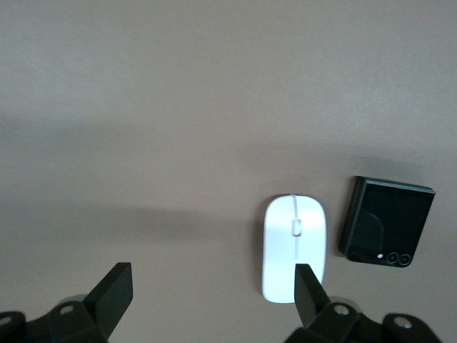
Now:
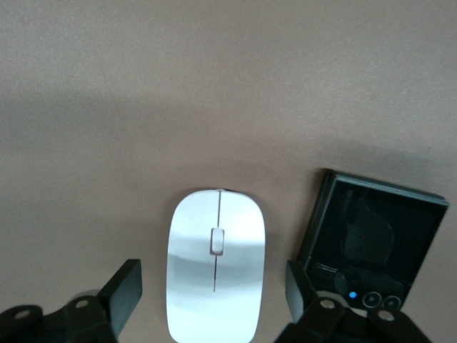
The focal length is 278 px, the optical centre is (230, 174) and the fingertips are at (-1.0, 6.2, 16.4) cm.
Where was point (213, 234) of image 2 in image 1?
[294, 223]
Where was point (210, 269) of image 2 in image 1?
[292, 246]
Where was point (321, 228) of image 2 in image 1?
[358, 215]
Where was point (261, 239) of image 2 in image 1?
[323, 223]
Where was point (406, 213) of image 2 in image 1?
[409, 200]
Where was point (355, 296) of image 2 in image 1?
[382, 256]
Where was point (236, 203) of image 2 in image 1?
[306, 201]
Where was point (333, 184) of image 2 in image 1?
[364, 185]
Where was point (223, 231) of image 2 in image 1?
[300, 221]
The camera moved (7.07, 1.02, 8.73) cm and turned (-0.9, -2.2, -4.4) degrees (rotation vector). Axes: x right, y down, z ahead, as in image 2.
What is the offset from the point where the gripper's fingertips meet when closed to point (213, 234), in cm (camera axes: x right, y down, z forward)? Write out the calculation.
In image 1: (294, 223)
Lens distortion: small
Corrected for the turn = (294, 223) rotated by (0.9, 2.2, 4.4) degrees = (301, 224)
Shift in x = 301 - 213 = 88 px
Pixels from centre = 301 - 230 = 71 px
Depth = (focal length * move right - pixels from centre * move ahead) / shift = (278 * 7.07 - 71 * 8.73) / 88 = (1965.46 - 619.83) / 88 = 1345.63 / 88 = 15.3 cm
Right of the camera = (x - centre x) * depth / focal length = (213 - 230) * 15.3 / 278 = -0.9 cm
Down from the camera = (y - centre y) * depth / focal length = (234 - 174) * 15.3 / 278 = 3.3 cm
Offset = (right, down, depth) - fingertips = (-0.9, 3.3, 15.3) - (-1.0, 6.2, 16.4) = (0.1, -2.9, -1.1) cm
Between the fingers? no
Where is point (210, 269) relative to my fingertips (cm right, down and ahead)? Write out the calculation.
In image 1: (292, 246)
Lens distortion: small
Corrected for the turn = (292, 246) rotated by (0.9, 2.2, 4.4) degrees = (297, 247)
Shift in x = 297 - 210 = 87 px
Pixels from centre = 297 - 230 = 67 px
Depth = (focal length * move right - pixels from centre * move ahead) / shift = (278 * 7.07 - 67 * 8.73) / 87 = (1965.46 - 584.91) / 87 = 1380.55 / 87 = 15.9 cm
Right of the camera = (x - centre x) * depth / focal length = (210 - 230) * 15.9 / 278 = -1.1 cm
Down from the camera = (y - centre y) * depth / focal length = (269 - 174) * 15.9 / 278 = 5.4 cm
Offset = (right, down, depth) - fingertips = (-1.1, 5.4, 15.9) - (-1.0, 6.2, 16.4) = (-0.1, -0.8, -0.5) cm
Between the fingers? yes
